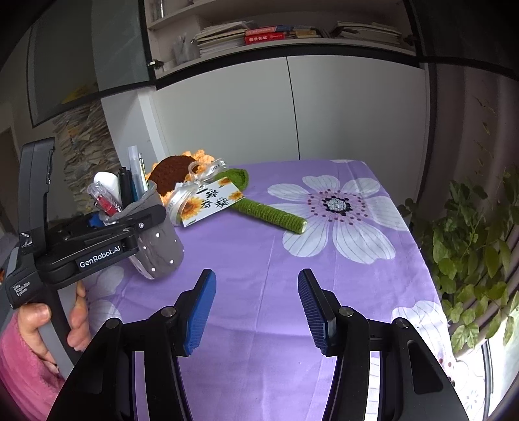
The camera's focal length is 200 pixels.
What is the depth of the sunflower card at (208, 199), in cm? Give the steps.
True size ≈ 10.3 cm
Endpoints: (181, 212), (236, 186)
Size in pixels = √((236 - 181)² + (212 - 186)²) = 61 px
Distance = focal length · true size / size in pixels = 200 · 10.3 / 61 = 33.8 cm
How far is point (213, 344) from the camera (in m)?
0.163
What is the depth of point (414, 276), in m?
0.175
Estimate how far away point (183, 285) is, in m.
0.227
